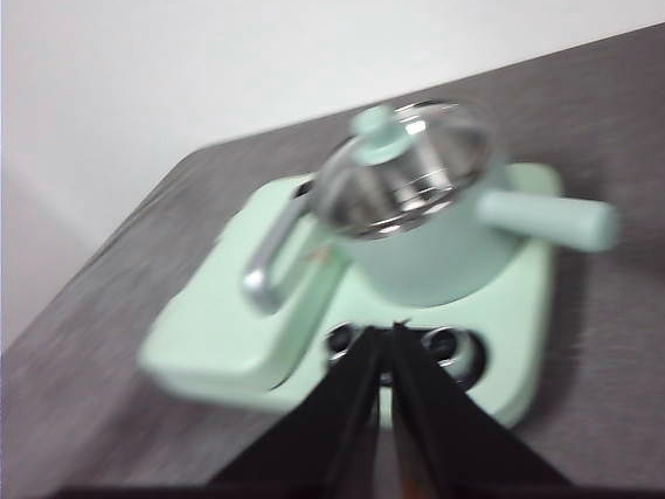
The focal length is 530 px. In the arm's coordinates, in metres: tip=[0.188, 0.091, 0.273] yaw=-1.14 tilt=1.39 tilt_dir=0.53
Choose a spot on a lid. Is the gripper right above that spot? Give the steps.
Lid: at (409, 159)
Spot straight below the gripper: below the image
Gap right in the image ≈ -0.025 m
Gap up in the image ≈ 0.278 m
Image right, in the arm's axes = (cos(yaw), sin(yaw)) = (cos(-1.14), sin(-1.14)) = (0.418, -0.909)
Image up, in the arm's axes = (-sin(yaw), cos(yaw)) = (0.909, 0.418)
Move = gap right × image right + gap up × image up = -0.025 × (0.418, -0.909) + 0.278 × (0.909, 0.418) = (0.242, 0.139) m
Target = tip + move = (0.188, 0.091) + (0.242, 0.139) = (0.430, 0.230) m
Distance to move = √(0.242² + 0.139²) = 0.279 m
Lined up (within 0.02 m)? 0.279 ≥ 0.02, so no
